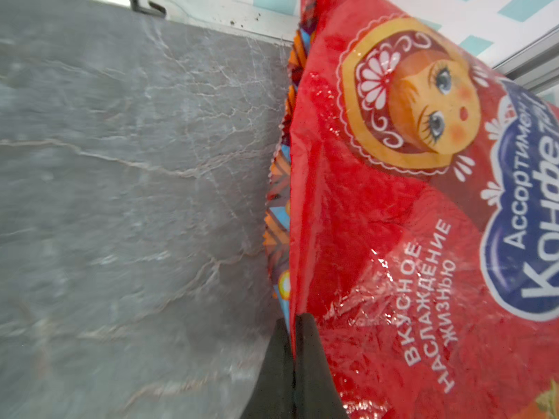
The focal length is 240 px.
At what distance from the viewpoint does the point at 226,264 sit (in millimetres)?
124

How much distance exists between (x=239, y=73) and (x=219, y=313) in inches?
4.88

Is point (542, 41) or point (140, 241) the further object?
point (542, 41)

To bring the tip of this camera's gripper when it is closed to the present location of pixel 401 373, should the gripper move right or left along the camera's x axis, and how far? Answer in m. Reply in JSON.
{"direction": "right", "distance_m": 0.046}

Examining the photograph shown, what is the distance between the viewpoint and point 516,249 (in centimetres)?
10.7

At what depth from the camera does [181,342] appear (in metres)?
0.115

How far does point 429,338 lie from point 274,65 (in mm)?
159

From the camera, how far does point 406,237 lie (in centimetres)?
10.8

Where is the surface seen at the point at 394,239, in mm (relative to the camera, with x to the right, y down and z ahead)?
(55, 13, 109)

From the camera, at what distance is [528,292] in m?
0.106

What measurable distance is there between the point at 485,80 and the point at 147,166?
0.586ft

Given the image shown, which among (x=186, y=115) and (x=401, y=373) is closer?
(x=401, y=373)

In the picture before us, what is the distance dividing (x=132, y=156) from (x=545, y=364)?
215mm

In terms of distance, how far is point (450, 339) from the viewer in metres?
0.103

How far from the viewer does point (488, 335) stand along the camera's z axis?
10.4cm

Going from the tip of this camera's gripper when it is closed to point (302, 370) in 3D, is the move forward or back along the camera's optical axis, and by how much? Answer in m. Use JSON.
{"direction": "back", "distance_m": 0.028}

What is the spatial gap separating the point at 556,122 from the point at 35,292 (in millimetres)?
269

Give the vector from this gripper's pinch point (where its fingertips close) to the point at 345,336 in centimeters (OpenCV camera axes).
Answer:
(2.2, 0.2, 0.3)

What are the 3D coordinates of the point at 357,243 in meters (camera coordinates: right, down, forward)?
(0.037, 0.015, 0.109)

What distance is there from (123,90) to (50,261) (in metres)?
0.080

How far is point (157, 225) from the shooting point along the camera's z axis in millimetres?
118

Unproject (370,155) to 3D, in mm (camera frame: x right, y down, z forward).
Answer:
(43, -24, 109)

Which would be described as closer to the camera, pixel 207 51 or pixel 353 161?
pixel 353 161

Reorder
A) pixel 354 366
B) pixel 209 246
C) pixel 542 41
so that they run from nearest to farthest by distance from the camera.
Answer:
pixel 354 366 → pixel 209 246 → pixel 542 41

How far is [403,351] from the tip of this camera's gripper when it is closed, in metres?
0.049

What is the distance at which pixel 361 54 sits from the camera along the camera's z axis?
0.354 feet

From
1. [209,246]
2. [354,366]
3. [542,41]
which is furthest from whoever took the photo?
[542,41]
